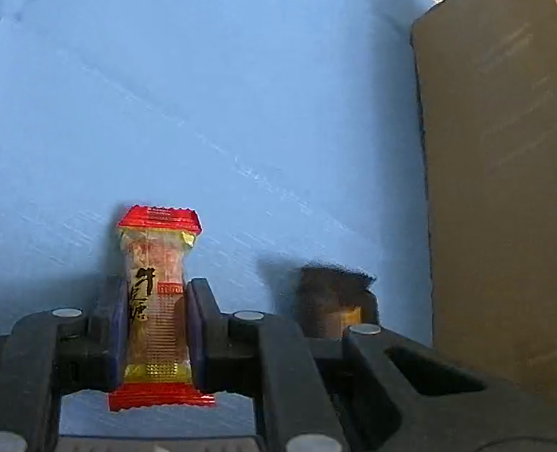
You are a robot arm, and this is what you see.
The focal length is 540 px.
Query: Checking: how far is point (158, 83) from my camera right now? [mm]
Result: Its depth is about 227 mm.
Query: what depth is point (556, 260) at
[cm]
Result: About 24.1 cm from the camera.
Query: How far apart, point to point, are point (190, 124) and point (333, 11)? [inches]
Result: Approximately 7.3 in.
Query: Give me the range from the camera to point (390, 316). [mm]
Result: Looks like 269 mm.
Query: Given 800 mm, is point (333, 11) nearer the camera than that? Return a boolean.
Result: True
